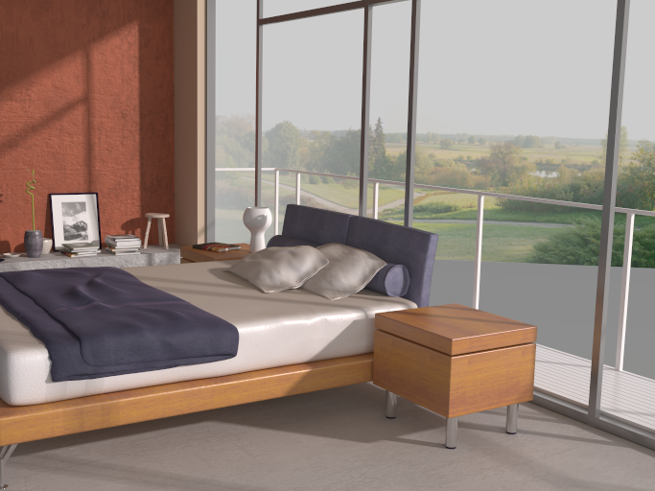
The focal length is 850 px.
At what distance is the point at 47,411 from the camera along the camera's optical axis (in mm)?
3656

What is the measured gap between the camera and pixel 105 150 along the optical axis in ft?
27.6

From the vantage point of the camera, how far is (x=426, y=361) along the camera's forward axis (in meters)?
4.12

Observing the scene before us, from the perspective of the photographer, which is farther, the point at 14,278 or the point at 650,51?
the point at 650,51

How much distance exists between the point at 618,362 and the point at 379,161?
65.7 feet

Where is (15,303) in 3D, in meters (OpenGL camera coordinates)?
(-1.60, -0.30, -4.42)

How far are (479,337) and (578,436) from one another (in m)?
0.81

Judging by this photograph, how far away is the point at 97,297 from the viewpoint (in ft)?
14.9

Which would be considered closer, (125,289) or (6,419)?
(6,419)

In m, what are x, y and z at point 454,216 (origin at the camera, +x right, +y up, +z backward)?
(3.73, 0.86, -24.91)

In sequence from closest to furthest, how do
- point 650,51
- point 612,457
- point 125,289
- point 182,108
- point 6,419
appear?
point 6,419 → point 612,457 → point 125,289 → point 182,108 → point 650,51

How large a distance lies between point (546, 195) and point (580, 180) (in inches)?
41.5

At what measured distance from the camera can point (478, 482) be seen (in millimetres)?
3713

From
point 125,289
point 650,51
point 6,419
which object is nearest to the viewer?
point 6,419

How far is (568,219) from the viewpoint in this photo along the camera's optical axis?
2448 cm

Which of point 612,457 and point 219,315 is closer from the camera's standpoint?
point 612,457

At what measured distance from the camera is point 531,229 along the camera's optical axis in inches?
971

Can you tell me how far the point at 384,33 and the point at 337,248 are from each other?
2022 cm

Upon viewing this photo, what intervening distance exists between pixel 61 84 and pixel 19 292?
12.8ft

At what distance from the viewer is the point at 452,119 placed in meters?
24.5

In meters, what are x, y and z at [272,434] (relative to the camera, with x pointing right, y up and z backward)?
(-0.27, -0.95, -4.25)

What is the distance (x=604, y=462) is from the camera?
3959 mm

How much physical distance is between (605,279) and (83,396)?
2607 mm
